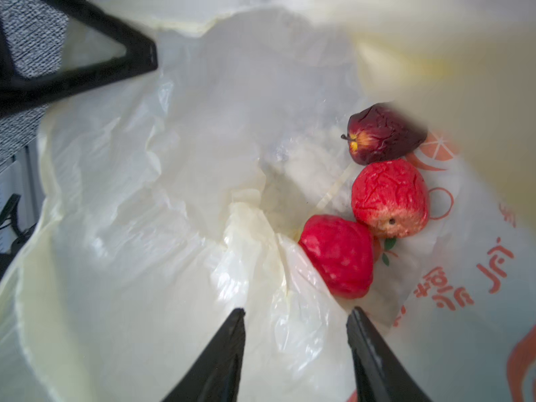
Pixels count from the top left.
Which side would I find the red fruit @ (335, 242) on relative to my fingers, left or right?

In the photo, the red fruit @ (335, 242) is found to the right of the gripper.

Forward distance along the approach axis, fingertips to the red fruit @ (335, 242)? Round it.

Only counting the approach direction, the red fruit @ (335, 242) is forward of the fingertip plane by 9 centimeters.

